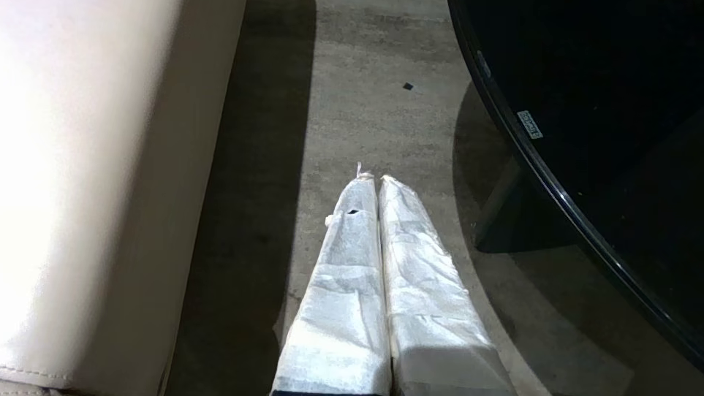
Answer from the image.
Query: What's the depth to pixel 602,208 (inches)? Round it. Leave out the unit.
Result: 13
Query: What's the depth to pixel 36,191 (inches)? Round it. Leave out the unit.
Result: 12
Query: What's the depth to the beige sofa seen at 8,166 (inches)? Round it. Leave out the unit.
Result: 12
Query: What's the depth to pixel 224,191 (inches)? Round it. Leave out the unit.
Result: 31
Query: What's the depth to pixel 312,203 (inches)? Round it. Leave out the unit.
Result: 32
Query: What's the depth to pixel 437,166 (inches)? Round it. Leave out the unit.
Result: 35
